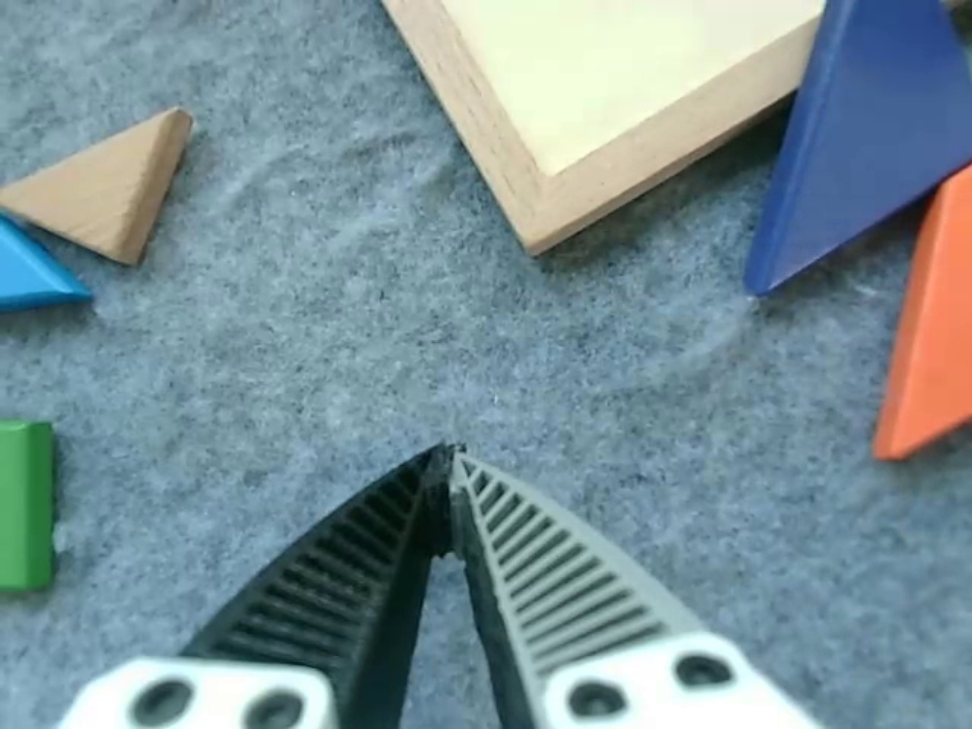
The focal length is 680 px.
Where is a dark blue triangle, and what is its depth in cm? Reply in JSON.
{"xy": [878, 129], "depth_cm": 11.3}
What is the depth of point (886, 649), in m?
0.12
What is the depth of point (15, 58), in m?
0.16
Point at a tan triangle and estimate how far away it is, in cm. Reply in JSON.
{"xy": [99, 198], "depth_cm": 14.2}
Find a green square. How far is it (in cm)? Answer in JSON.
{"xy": [25, 441], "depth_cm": 14.3}
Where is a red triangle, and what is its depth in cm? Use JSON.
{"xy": [930, 380], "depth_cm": 11.1}
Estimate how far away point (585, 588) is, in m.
0.09
